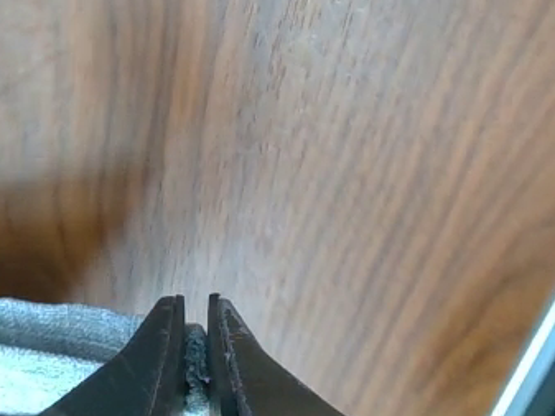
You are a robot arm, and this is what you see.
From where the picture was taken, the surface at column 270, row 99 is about 19 centimetres away.
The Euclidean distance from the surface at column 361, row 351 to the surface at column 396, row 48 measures 10 centimetres.
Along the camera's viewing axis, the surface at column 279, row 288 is 21 centimetres out.
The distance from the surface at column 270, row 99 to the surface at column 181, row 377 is 9 centimetres.
